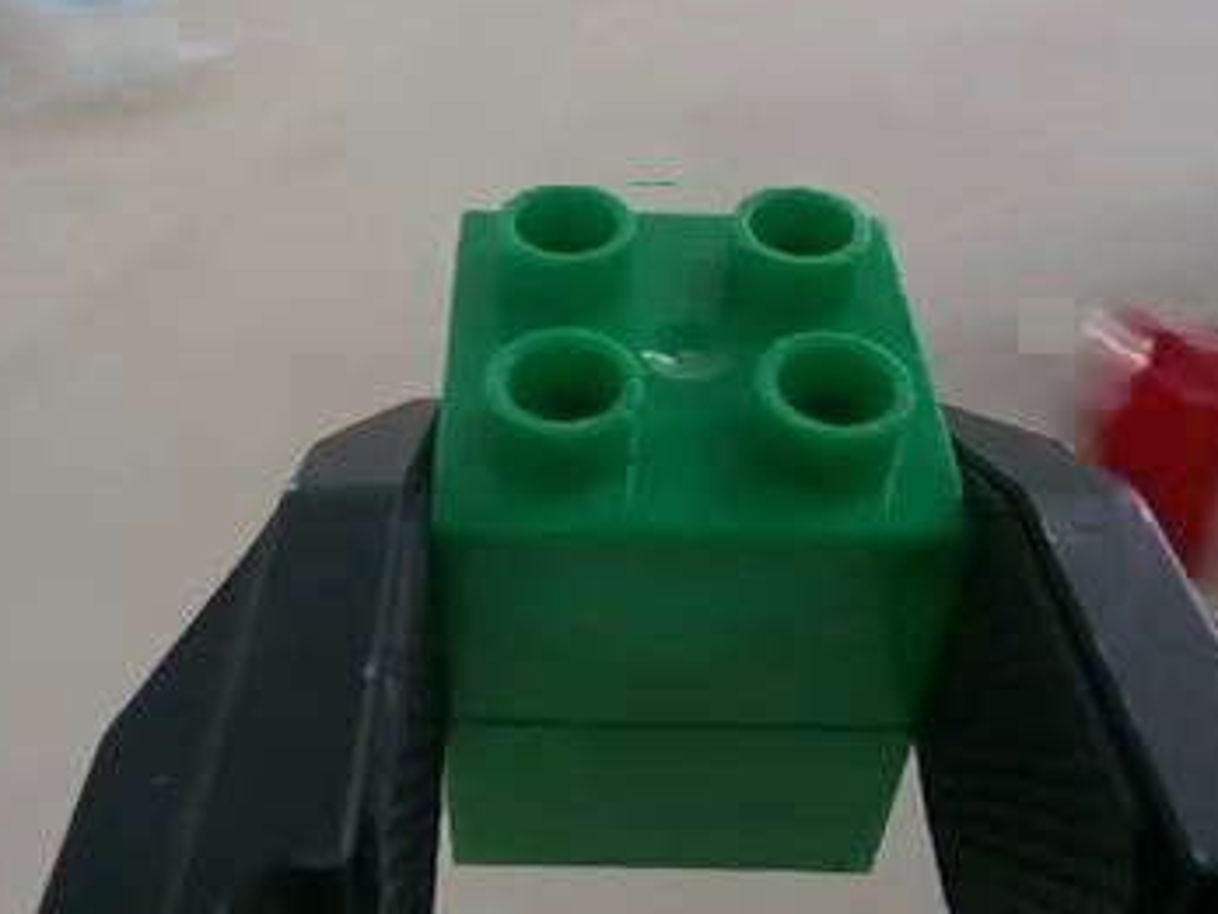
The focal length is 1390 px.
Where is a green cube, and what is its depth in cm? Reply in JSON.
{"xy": [677, 530], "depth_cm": 7.8}
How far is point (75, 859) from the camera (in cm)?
6.1
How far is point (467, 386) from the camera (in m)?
0.09
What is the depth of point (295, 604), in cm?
7.0
